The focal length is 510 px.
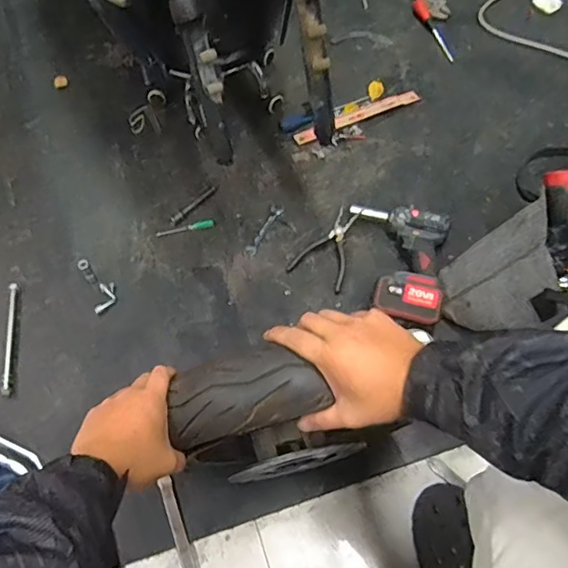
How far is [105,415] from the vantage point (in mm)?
484

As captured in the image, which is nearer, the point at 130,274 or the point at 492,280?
the point at 492,280

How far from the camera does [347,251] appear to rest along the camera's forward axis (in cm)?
103.7

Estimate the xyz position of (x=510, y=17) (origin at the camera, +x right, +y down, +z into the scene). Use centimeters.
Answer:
(58.8, -69.8, 140.5)

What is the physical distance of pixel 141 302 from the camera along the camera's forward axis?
985 mm

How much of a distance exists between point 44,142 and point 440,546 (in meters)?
1.161

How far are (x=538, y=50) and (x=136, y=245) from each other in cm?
110.0

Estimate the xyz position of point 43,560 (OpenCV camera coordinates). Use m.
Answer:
(-0.152, 0.175, 0.312)

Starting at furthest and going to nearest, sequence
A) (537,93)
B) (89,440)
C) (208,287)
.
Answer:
(537,93) → (208,287) → (89,440)

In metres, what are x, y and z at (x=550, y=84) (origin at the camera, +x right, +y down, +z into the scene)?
(0.632, -0.477, 1.288)

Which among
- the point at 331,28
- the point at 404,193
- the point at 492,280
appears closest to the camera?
the point at 492,280

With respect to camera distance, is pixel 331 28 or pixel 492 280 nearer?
pixel 492 280

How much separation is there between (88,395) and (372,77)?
3.338 feet

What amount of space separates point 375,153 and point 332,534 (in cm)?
79.6

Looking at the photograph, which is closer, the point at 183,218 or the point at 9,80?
the point at 183,218

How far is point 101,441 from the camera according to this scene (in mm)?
461

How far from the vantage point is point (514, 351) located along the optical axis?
416 mm

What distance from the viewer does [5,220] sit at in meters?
1.080

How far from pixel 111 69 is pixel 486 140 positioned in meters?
0.945

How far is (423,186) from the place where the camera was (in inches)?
44.54

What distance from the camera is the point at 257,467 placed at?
0.637 metres

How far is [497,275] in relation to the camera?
2.836 feet

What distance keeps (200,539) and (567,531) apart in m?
0.539
